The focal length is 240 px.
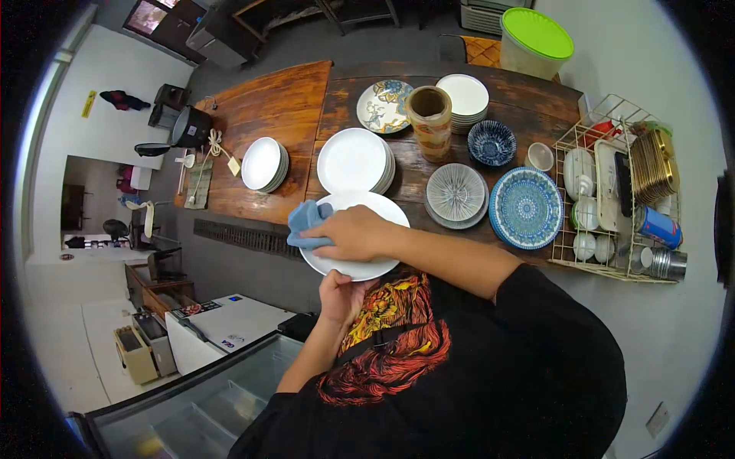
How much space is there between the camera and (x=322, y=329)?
0.377 metres

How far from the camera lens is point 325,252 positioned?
0.387 metres

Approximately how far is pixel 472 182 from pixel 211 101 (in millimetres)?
1606

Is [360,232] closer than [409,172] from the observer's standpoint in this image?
Yes

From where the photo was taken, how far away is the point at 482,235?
70.2 cm

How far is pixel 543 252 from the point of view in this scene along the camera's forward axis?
609mm

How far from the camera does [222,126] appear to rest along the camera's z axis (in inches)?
41.31

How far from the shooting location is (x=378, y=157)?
650 millimetres

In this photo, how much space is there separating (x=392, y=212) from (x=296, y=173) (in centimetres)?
57.8

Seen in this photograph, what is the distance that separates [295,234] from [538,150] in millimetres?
698

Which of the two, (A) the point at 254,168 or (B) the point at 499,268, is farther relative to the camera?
(A) the point at 254,168

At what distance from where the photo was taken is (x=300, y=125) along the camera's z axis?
2.927 feet

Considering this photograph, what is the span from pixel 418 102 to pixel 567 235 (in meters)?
0.675

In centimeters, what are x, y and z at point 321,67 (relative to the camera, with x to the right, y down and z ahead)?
(-23.7, -73.3, 87.2)

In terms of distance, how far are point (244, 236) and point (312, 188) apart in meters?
1.369

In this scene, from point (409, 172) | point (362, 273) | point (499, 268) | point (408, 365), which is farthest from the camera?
point (409, 172)

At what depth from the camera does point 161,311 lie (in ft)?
4.688

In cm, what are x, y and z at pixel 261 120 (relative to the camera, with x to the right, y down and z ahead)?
(-54.6, -52.1, 96.2)

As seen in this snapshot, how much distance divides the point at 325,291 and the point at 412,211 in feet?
1.585

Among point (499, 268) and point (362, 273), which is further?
point (362, 273)

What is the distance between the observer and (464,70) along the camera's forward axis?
762 millimetres

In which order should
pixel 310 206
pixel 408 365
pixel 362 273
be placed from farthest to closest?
1. pixel 310 206
2. pixel 362 273
3. pixel 408 365

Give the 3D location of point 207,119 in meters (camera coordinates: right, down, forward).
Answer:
(-1.002, -0.650, 1.040)
